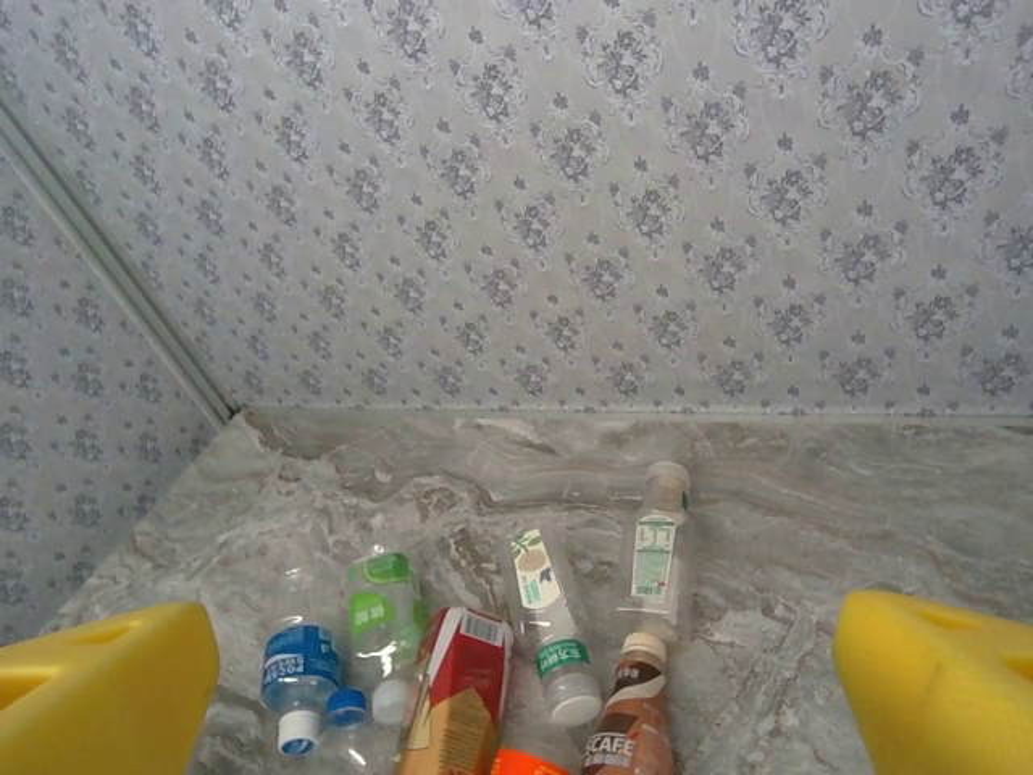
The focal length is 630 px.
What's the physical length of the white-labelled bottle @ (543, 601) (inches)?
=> 6.2 in or so.
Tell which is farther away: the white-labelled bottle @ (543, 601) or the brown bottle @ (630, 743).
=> the white-labelled bottle
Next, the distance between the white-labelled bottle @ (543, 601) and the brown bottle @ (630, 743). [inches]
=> My estimate is 4.8 in.
